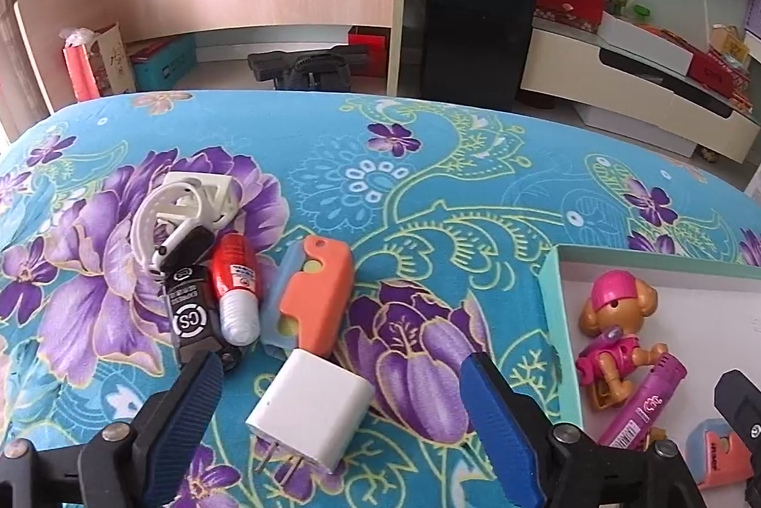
[request] If a pointer landed on the white charger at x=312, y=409 when it was meant for the magenta lighter, which direction would correct it, left or right?
(A) right
(B) left
[reply] (A)
[request] If the camera photo were rotated 180 degrees, which side of the magenta lighter would the red-and-white tube appear on: left or right?
(A) right
(B) left
[reply] (A)
[request] With image rows numbered from the top starting at zero, is the row number of the white charger smaller than that of the red-and-white tube?
(A) yes
(B) no
[reply] (B)
[request] Counting pixel rows from the top of the image, which of the red-and-white tube or the white charger has the higher row index?
(A) the white charger
(B) the red-and-white tube
[reply] (A)
